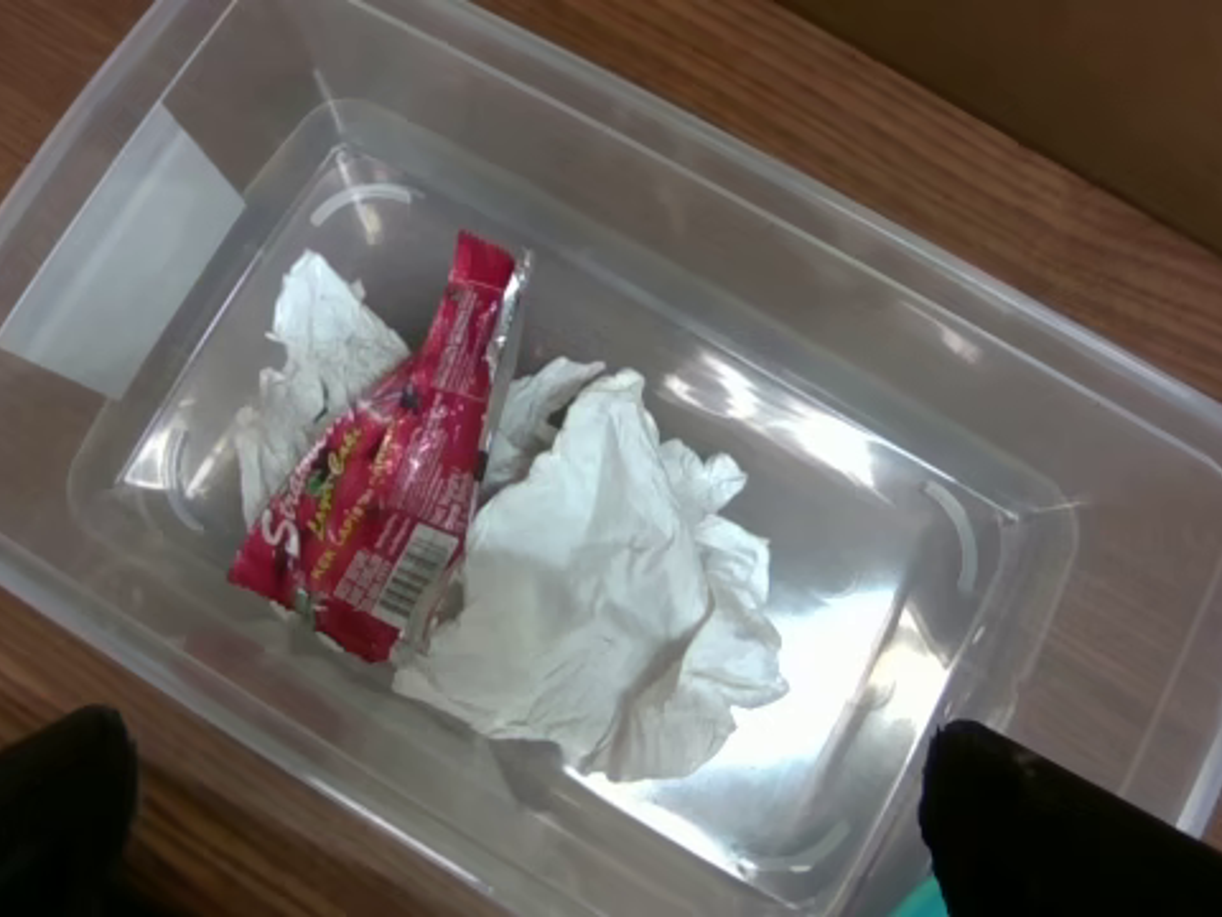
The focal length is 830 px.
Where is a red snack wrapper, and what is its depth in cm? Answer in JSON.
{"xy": [352, 551], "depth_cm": 26.4}
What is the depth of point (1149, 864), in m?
0.063
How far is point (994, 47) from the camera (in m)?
0.294
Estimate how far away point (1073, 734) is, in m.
0.226
